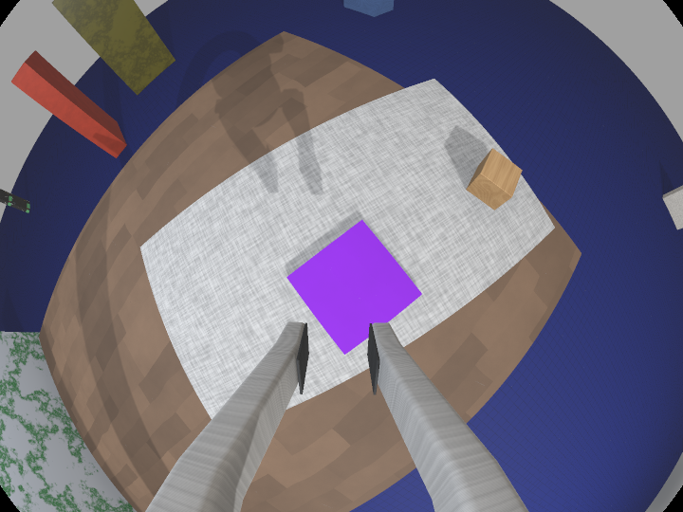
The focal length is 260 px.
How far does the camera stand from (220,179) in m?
0.247

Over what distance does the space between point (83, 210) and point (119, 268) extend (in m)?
1.588

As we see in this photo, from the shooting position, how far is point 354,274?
211 millimetres

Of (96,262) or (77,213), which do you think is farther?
(77,213)

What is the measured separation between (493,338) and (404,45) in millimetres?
1505

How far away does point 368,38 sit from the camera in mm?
1062

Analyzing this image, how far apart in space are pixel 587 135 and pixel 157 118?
99.56 inches

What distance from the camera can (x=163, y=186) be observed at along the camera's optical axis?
0.254m

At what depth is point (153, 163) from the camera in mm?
263

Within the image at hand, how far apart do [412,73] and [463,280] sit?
1217 millimetres

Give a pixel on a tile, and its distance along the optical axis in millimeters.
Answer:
(354,286), 210 millimeters

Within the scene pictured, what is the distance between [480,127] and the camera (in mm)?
240

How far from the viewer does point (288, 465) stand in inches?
7.48

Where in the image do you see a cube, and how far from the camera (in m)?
(494, 179), 0.190 m

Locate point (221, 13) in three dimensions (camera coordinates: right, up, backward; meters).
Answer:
(-1.010, 2.039, -1.287)

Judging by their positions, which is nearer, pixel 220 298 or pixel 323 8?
pixel 220 298

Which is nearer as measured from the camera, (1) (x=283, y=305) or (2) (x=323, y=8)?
(1) (x=283, y=305)

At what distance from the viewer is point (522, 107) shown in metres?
0.930

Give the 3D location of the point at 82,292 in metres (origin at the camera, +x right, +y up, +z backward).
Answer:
(-0.389, -0.055, -0.239)
